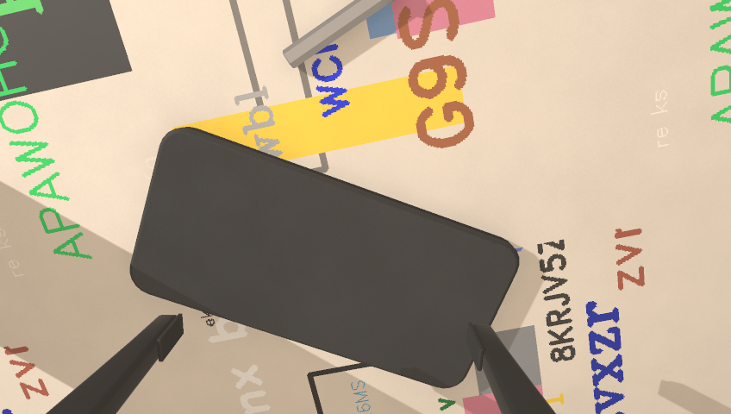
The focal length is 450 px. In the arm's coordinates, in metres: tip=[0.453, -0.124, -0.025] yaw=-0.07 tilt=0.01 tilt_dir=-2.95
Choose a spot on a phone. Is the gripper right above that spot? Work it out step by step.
Phone: pixel (316, 259)
Going straight down, the gripper lands at: (335, 273)
Error right in the picture ≈ -0.007 m
Error up in the picture ≈ 0.006 m
Picture right, in the arm's axes = (cos(yaw), sin(yaw)) = (cos(-0.07), sin(-0.07)) = (0.998, -0.070)
Picture up, in the arm's axes = (-sin(yaw), cos(yaw)) = (0.070, 0.998)
Move = error right × picture right + error up × picture up = -0.007 × (0.998, -0.070) + 0.006 × (0.070, 0.998) = (-0.007, 0.006) m
Target = tip + move = (0.453, -0.124) + (-0.007, 0.006) = (0.446, -0.118) m
Distance to move = √((-0.007)² + 0.006²) = 0.009 m
Lined up (within 0.02 m)? 0.009 < 0.02, so yes
